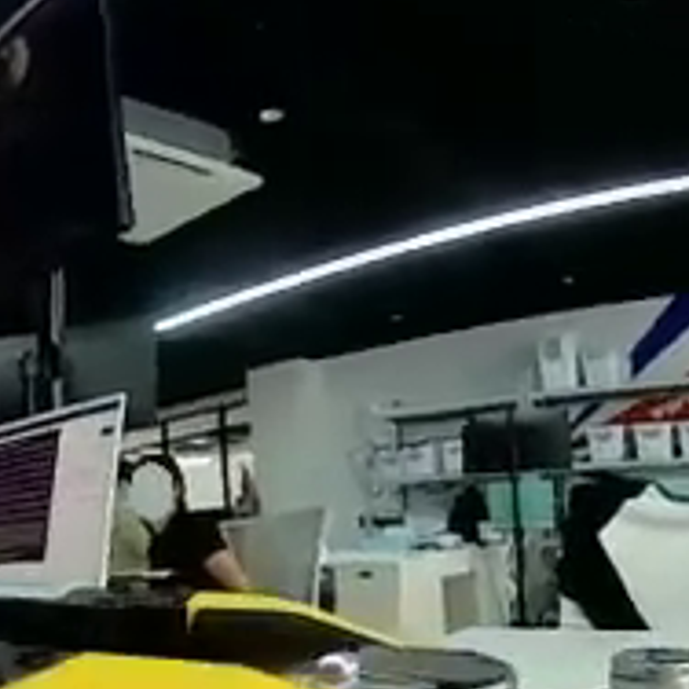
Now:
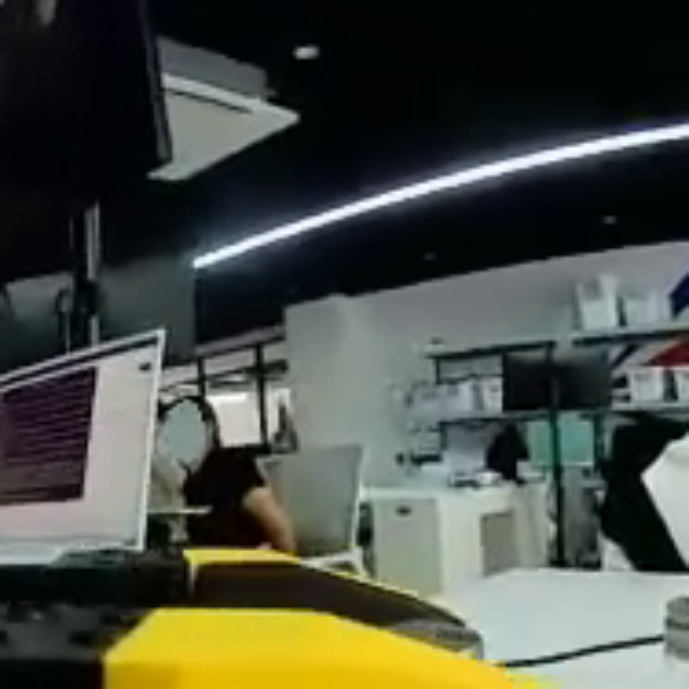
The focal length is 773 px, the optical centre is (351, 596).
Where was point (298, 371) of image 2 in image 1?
[261, 435]
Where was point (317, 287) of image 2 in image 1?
[279, 351]
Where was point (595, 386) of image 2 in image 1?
[556, 447]
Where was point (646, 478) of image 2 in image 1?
[603, 536]
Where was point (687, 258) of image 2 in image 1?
[646, 316]
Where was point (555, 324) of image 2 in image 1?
[516, 385]
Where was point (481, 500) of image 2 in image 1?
[443, 562]
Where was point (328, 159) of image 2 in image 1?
[291, 223]
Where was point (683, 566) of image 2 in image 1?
[640, 622]
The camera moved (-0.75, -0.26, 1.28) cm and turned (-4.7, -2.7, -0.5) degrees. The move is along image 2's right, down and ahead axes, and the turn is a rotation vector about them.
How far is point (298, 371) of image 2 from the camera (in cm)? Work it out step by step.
In image 1: (261, 435)
Lens distortion: too large to triangulate
Depth by eye ≈ 622.3 cm
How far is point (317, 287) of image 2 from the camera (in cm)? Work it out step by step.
In image 1: (279, 351)
Lens distortion: too large to triangulate
Depth by eye ≈ 597.3 cm
